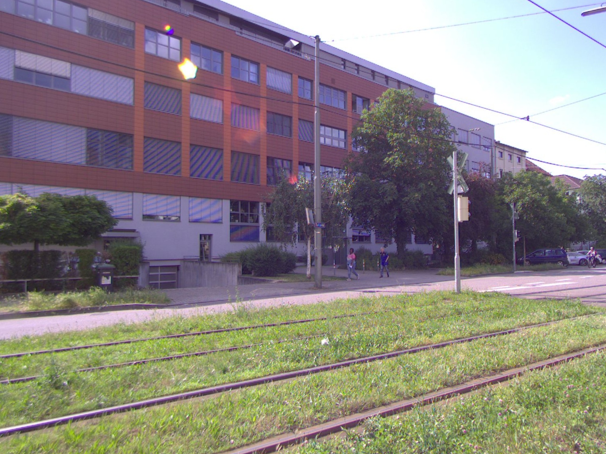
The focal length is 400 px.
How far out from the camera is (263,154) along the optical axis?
3800 cm

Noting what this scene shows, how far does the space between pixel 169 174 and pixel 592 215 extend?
2414 inches

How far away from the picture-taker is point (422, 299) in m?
10.5

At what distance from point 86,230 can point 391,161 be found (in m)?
18.6

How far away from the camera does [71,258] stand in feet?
51.6

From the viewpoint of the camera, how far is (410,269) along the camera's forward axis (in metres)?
27.1

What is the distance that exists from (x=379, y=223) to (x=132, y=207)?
18656mm

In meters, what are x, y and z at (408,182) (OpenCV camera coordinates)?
(7.77, -3.18, 28.93)

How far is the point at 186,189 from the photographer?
111ft

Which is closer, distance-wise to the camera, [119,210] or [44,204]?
[44,204]

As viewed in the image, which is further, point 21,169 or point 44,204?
point 21,169

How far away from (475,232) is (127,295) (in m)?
32.2

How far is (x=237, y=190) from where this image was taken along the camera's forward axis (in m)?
36.3

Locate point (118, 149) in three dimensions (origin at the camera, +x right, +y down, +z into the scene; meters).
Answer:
(-13.70, -5.56, 31.26)

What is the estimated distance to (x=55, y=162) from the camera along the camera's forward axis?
28.8 meters

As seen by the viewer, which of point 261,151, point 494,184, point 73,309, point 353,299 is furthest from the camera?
point 261,151

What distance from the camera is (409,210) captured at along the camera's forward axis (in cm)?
2793

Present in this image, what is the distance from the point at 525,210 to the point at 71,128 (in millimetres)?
34294

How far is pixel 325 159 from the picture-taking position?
42288 mm

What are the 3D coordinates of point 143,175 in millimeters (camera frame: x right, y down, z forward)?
(-12183, -3834, 31873)

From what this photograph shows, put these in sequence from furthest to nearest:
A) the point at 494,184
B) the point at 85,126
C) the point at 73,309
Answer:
1. the point at 494,184
2. the point at 85,126
3. the point at 73,309

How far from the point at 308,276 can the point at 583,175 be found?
194ft

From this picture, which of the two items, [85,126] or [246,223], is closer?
[85,126]
